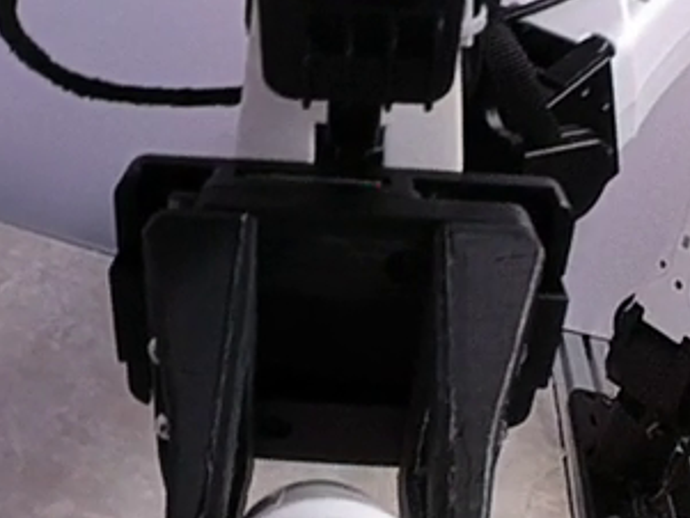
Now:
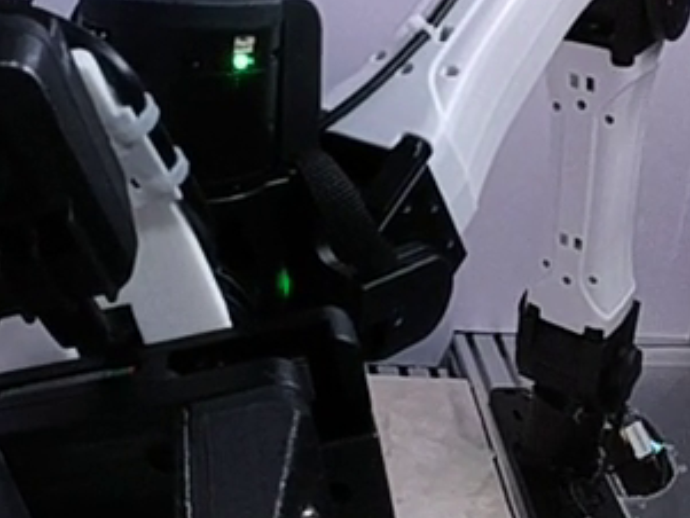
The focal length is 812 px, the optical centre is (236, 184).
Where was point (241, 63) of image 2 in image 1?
hidden
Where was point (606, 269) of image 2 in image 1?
out of view
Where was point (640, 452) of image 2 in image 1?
out of view
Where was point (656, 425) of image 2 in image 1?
out of view
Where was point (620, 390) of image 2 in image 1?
out of view
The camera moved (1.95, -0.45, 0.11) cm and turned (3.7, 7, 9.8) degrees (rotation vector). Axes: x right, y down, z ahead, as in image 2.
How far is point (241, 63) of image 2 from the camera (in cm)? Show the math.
Same point in image 1: hidden, so can't triangulate
Depth by eye ~ 20.8 cm
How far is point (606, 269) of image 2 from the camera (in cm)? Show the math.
Same point in image 1: out of view, so can't triangulate
Depth by eye ~ 47.0 cm
